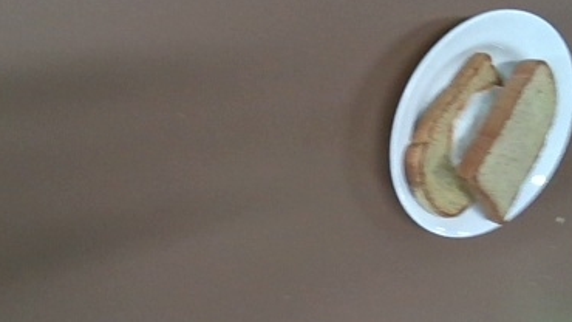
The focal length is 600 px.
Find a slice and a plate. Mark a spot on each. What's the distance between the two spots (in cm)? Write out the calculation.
Slice: at (504, 150), depth ≈ 53.5 cm
Plate: at (510, 37), depth ≈ 55.4 cm
Gap in the image plane ≈ 10.7 cm
Depth gap = 55.4 - 53.5 = 1.9 cm
Total distance = sqrt(gap in the image plane^2 + depth gap^2) = sqrt(10.7^2 + 1.9^2) = 10.9 cm
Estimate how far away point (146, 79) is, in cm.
45.1
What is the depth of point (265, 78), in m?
0.49
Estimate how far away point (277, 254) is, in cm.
55.8
